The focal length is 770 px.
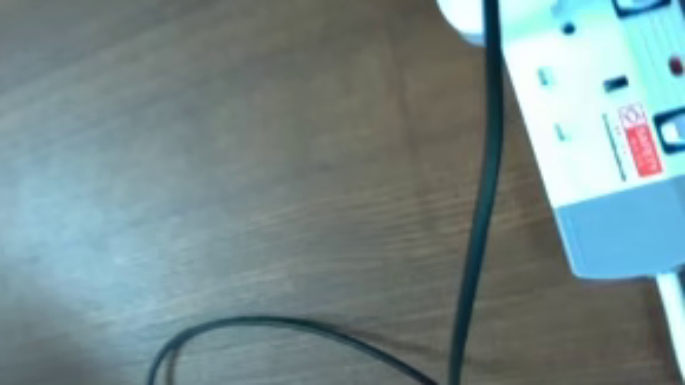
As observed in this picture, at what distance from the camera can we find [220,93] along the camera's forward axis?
0.387 metres

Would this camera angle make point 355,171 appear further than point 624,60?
Yes

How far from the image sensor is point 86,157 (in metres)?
0.412

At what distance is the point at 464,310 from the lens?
348 mm

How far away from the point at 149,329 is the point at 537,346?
0.191 m

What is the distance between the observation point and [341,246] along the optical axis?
366 millimetres

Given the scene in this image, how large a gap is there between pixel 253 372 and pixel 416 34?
180 mm

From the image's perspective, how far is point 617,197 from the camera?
309 mm

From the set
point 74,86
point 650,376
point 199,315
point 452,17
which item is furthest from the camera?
point 74,86

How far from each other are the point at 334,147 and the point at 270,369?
11.2 cm

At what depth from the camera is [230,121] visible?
385 millimetres

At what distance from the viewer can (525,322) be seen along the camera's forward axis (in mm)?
341

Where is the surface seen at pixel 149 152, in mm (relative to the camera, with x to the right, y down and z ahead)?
(-103, -21, 399)

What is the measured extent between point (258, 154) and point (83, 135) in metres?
0.108

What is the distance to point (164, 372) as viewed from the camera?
394mm

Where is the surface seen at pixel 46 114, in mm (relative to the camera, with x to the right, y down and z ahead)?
(-171, -45, 421)

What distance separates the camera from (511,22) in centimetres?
29.9

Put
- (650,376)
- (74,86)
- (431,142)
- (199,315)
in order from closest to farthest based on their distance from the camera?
(650,376), (431,142), (199,315), (74,86)

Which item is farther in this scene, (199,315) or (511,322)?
(199,315)

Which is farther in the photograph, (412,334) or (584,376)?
(412,334)

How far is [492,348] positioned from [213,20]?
0.682 ft

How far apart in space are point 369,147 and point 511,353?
0.356ft

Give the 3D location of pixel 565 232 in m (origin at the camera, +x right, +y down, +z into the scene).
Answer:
(0.085, 0.015, 0.317)
